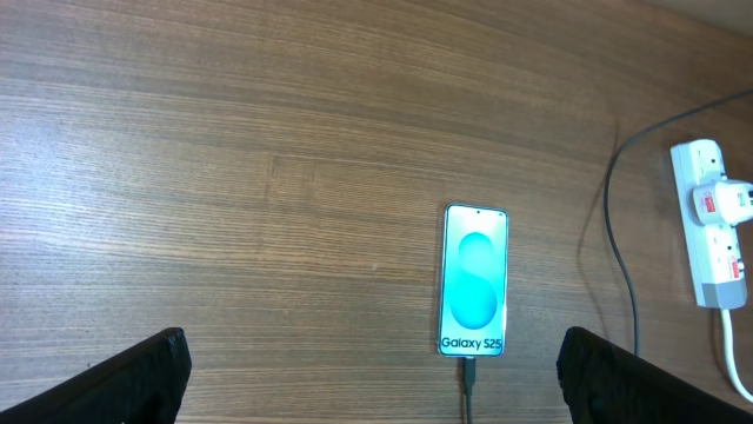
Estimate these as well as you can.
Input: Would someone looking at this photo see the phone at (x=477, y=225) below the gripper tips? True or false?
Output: False
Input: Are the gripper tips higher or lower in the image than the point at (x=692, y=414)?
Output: Higher
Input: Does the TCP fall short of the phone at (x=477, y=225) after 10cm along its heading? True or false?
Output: true
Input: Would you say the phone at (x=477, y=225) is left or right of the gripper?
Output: Right!
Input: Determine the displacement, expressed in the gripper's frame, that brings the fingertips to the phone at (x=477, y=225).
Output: 10.0cm right, 10.8cm down and 26.9cm forward
